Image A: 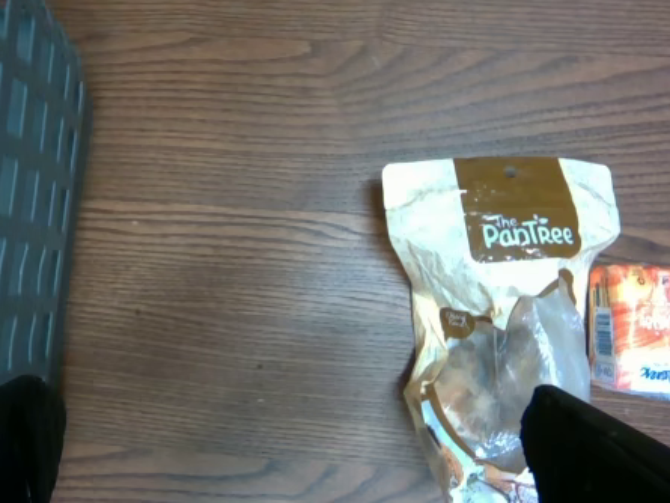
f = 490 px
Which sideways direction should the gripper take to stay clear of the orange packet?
Left.

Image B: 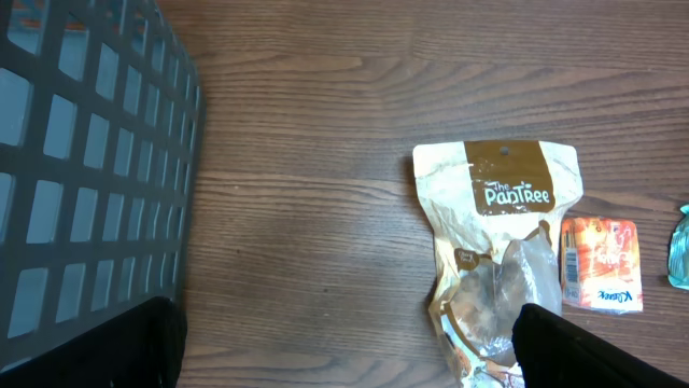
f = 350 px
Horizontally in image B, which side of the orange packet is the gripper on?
Left.

